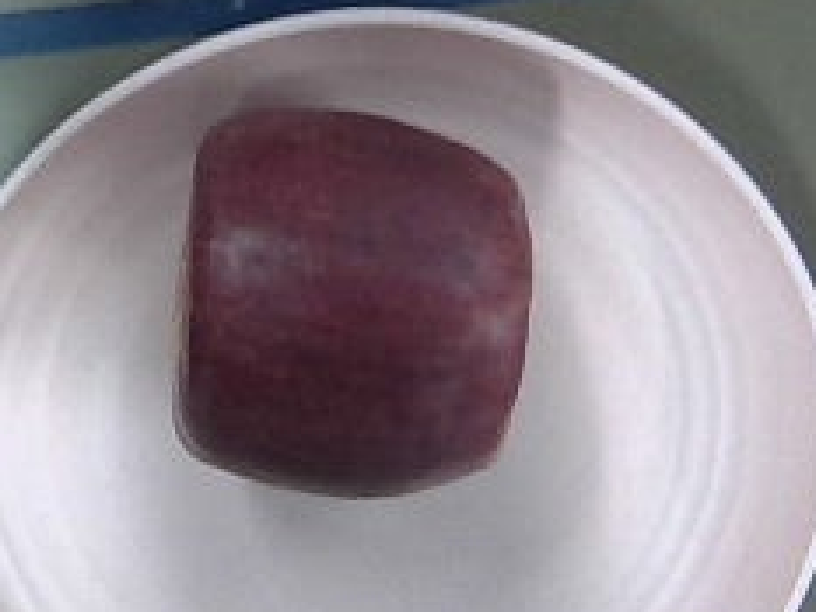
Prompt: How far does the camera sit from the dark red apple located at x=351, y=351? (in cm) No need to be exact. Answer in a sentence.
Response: The distance from the camera to the dark red apple located at x=351, y=351 is 29 centimetres.

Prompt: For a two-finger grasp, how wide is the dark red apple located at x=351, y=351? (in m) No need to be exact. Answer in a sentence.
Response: The width of the dark red apple located at x=351, y=351 is 0.06 metres.

